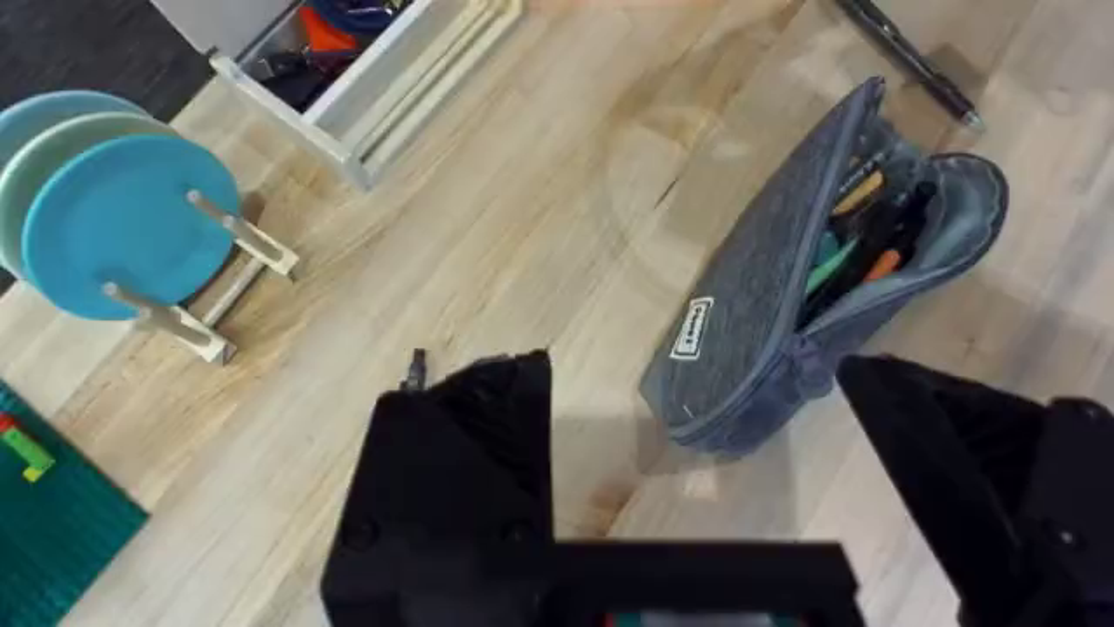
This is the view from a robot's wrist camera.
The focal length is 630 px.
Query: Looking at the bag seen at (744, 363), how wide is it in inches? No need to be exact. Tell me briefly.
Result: It measures about 4 inches.
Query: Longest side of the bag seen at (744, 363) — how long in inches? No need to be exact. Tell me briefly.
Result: I'd guess 9 inches.
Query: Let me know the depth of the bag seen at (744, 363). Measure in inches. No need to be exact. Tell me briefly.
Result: It's 12 inches away.
